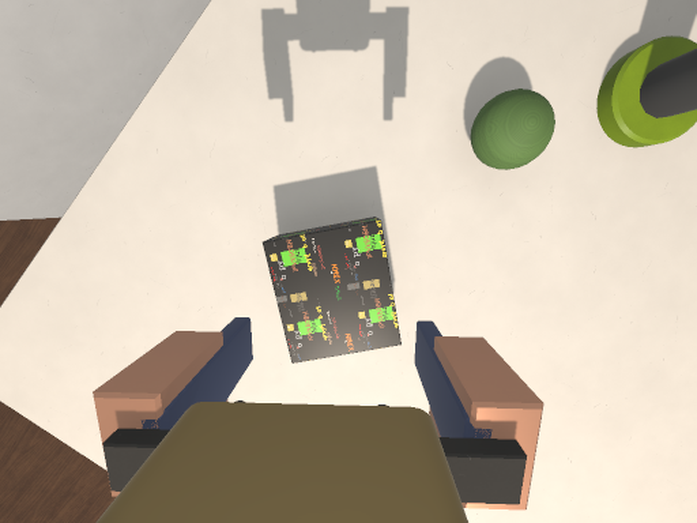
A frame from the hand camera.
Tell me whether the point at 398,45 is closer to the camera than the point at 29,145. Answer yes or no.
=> yes
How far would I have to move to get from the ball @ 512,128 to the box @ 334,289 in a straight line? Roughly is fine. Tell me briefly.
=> A straight line from the ball @ 512,128 to the box @ 334,289 would be 19 cm long.
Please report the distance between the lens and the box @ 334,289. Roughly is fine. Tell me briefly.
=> The estimated depth of the box @ 334,289 from the camera is 26 cm.
